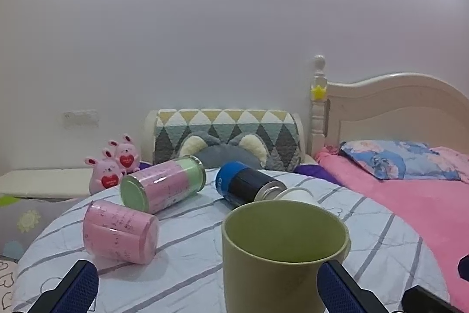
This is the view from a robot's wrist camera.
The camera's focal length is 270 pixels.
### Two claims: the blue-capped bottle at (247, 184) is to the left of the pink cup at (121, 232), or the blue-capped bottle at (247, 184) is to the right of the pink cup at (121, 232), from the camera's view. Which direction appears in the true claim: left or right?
right

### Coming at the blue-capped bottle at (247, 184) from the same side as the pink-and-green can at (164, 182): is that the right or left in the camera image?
left

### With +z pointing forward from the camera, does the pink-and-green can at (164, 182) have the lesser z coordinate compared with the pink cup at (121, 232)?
no

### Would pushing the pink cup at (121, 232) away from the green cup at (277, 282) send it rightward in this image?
no

